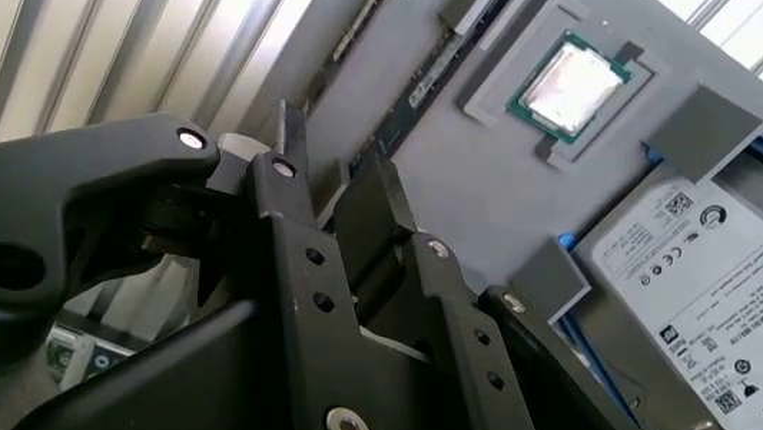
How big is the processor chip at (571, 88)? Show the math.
Actual size ≈ 3.5 cm
Opposite edges: (541, 127), (599, 54)
Size in pixels = √((599 - 541)² + (127 - 54)²) = 93 px
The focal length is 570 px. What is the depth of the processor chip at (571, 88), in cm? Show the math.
Distance from the camera = focal length × actual size / size in pixels = 570 × 3.5 / 93 = 21.5 cm
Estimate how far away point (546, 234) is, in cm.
27.7
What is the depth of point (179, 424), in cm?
6.2
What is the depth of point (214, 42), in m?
0.230
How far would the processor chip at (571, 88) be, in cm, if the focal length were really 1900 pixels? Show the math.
Distance from the camera = focal length × actual size / size in pixels = 1900 × 3.5 / 93 = 71.5 cm
